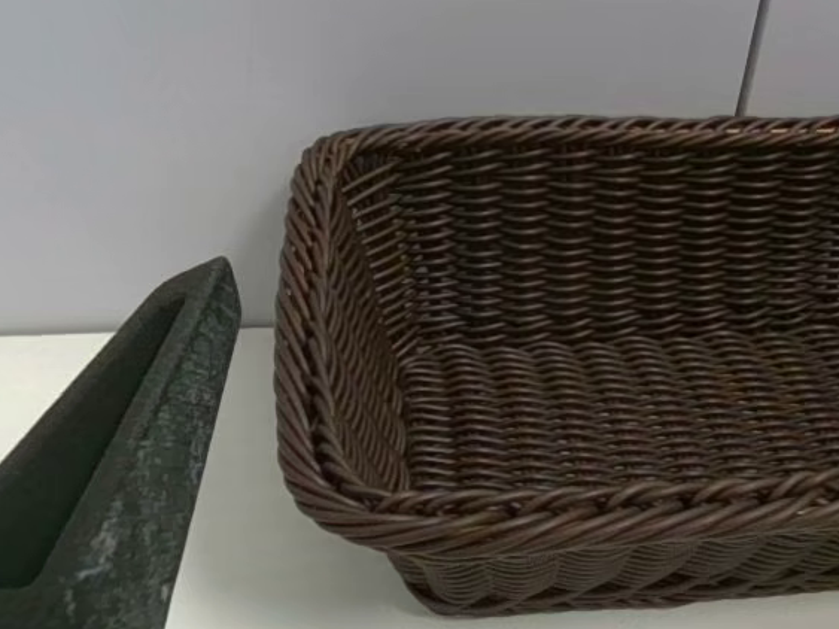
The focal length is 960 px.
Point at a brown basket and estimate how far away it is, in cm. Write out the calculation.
Position in the image: (628, 398)
Edge pixels: (749, 120), (772, 592)
Size in pixels = sqrt((772 - 749)**2 + (592 - 120)**2) = 473 px
True size ~ 18.8 cm
Depth = focal length * true size / size in pixels = 960 * 18.8 / 473 = 38.2 cm
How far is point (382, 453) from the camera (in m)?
0.360
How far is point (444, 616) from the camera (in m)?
0.341
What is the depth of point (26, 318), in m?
0.443
